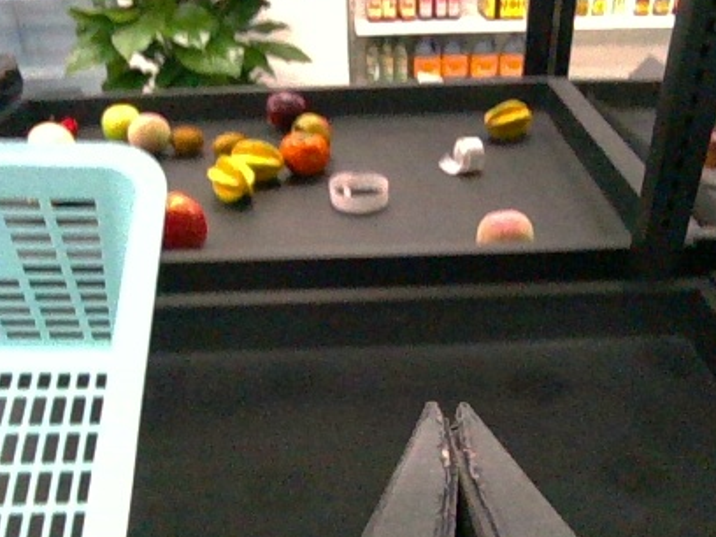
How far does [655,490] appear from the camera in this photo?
641 mm

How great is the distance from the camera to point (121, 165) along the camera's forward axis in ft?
1.298

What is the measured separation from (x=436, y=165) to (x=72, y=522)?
946 millimetres

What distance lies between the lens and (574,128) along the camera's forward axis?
1.295 meters

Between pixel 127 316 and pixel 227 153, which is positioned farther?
pixel 227 153

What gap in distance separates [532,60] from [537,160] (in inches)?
22.04

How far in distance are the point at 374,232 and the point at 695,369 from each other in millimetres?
492

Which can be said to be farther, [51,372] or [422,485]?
[51,372]

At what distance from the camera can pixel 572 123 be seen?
1307 mm

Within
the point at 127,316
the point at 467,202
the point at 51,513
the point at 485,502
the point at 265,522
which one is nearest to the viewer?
the point at 485,502

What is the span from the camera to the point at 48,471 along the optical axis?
1.548 feet

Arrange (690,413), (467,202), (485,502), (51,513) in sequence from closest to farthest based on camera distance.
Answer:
(485,502) → (51,513) → (690,413) → (467,202)

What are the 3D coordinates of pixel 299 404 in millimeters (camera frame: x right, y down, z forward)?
(-63, 147, 757)

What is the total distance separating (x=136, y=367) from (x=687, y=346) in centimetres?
69.2

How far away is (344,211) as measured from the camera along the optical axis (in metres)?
1.135

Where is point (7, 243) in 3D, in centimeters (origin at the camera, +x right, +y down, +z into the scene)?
(-21.6, -1.6, 43.3)

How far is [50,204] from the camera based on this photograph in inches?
16.19

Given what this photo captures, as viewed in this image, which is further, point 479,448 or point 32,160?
point 32,160

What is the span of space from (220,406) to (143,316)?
43.2cm

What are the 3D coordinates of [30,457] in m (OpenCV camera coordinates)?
(-0.223, 0.129, 0.479)

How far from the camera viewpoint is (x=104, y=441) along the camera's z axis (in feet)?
1.027

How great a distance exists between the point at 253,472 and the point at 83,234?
0.336 m

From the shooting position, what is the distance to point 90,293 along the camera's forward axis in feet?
1.551
